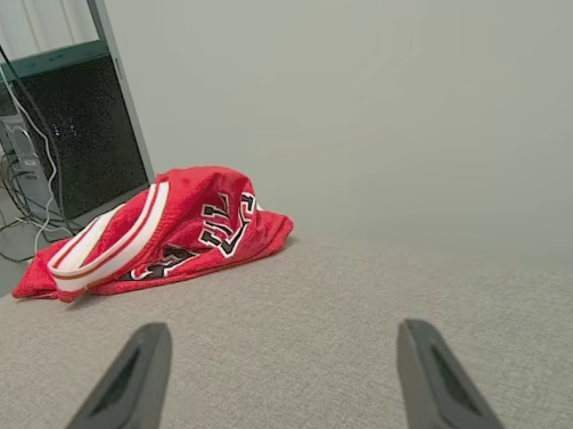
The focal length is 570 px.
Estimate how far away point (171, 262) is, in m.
0.47
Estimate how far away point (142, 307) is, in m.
0.43
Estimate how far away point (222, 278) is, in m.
0.45
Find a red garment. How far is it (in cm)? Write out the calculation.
Pixel: (193, 228)
Edge pixels: (28, 268), (255, 202)
Size in the image = √((255 - 28)² + (268 - 202)²) = 236 px
Real size ≈ 21.4 cm
Distance from the camera = focal length · real size / size in the image = 570 · 21.4 / 236 = 51.7 cm
